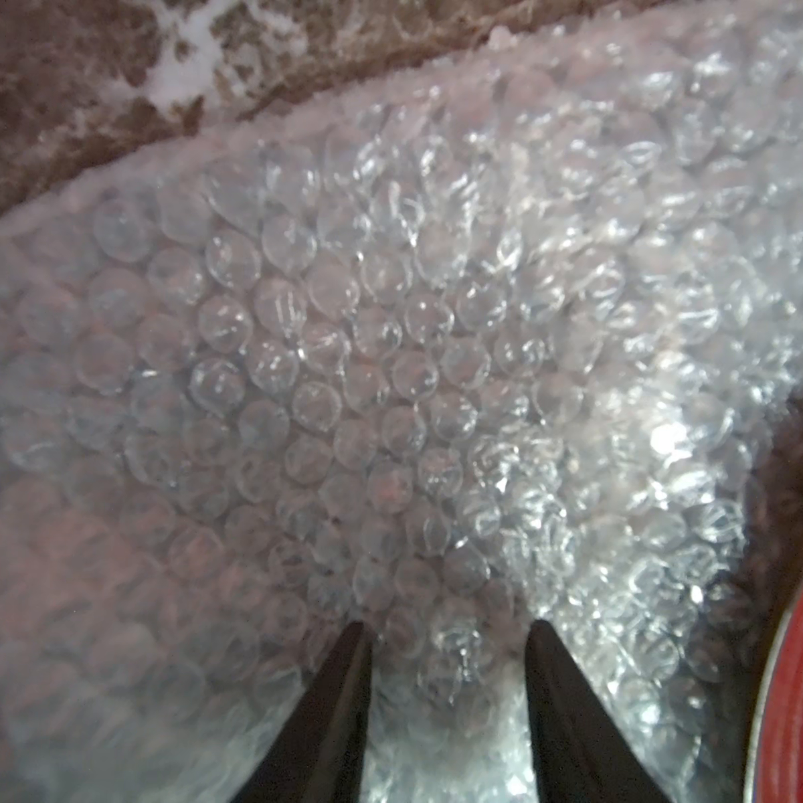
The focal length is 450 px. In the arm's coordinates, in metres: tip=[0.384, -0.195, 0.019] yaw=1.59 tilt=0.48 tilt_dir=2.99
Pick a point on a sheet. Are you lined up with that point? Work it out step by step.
Sheet: pixel (371, 348)
Where the gripper would land: (445, 635)
Offset right in the image ~ -0.016 m
Offset up in the image ~ 0.059 m
Image right, in the arm's axes = (cos(yaw), sin(yaw)) = (cos(1.59), sin(1.59)) = (-0.019, 1.000)
Image up, in the arm's axes = (-sin(yaw), cos(yaw)) = (-1.000, -0.019)
Move = offset right * image right + offset up * image up = -0.016 * (-0.019, 1.000) + 0.059 * (-1.000, -0.019) = (-0.059, -0.017) m
Goal = tip + move = (0.384, -0.195) + (-0.059, -0.017) = (0.325, -0.212) m
Length of the move = sqrt((-0.059)**2 + (-0.017)**2) = 0.061 m
Lined up (within 0.02 m)? 0.061 >= 0.02, so no
